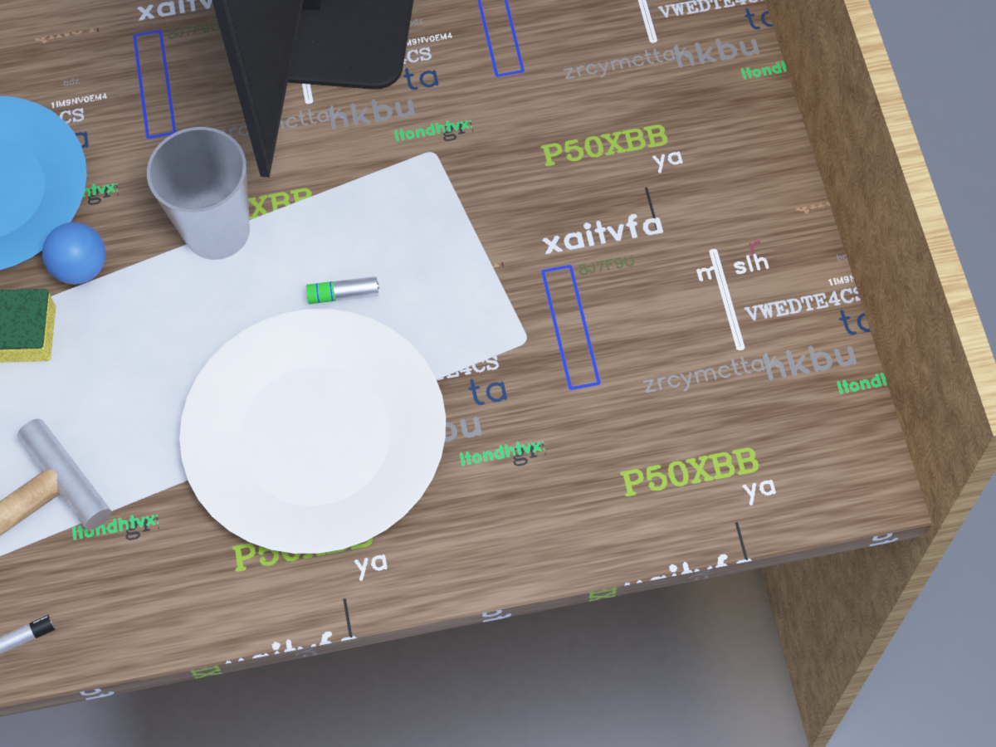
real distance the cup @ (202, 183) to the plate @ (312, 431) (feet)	0.9
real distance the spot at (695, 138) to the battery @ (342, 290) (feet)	1.2
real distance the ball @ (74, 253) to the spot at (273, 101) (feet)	0.8
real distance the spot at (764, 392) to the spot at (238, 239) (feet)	1.6
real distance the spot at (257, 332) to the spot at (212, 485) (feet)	0.5
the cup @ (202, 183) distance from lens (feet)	5.4
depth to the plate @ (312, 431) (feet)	5.2
